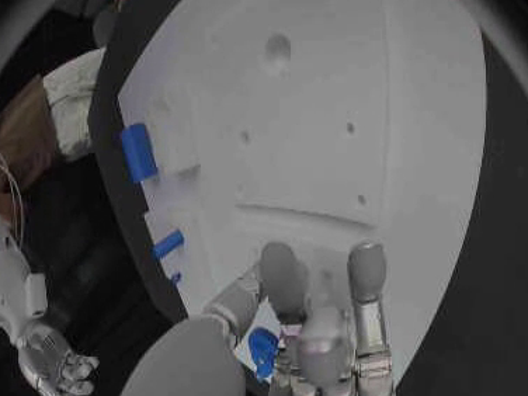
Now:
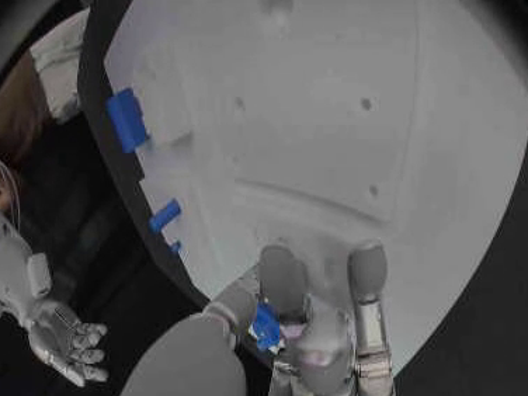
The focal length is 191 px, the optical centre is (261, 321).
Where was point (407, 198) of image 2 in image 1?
[390, 203]
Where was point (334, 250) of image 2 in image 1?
[330, 260]
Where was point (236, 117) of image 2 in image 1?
[241, 147]
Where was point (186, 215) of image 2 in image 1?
[187, 245]
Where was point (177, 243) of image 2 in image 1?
[177, 275]
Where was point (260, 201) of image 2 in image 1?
[260, 224]
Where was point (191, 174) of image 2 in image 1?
[195, 204]
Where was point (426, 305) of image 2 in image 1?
[417, 301]
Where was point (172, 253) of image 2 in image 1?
[170, 286]
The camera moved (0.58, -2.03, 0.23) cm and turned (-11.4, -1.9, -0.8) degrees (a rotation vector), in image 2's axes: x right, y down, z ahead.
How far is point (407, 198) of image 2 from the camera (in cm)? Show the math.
Match in image 1: (390, 203)
Lens distortion: too large to triangulate
Depth: about 6.8 cm
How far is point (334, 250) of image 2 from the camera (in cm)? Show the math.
Match in image 1: (330, 260)
Lens distortion: too large to triangulate
Depth: about 10.8 cm
